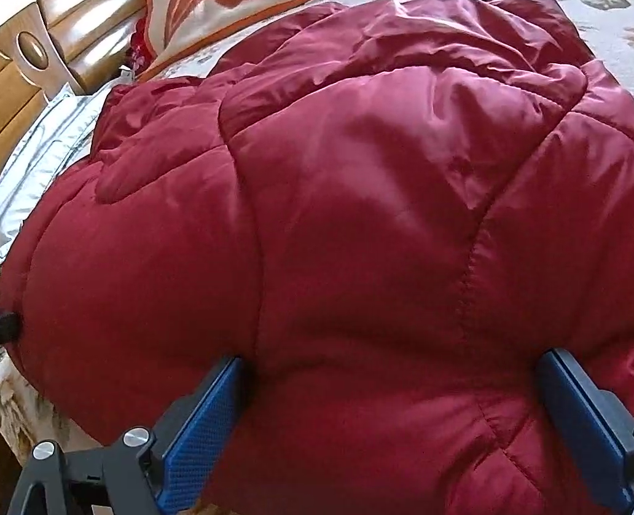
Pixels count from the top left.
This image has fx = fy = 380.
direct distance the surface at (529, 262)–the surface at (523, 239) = 0.7cm
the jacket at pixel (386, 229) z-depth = 10.3cm
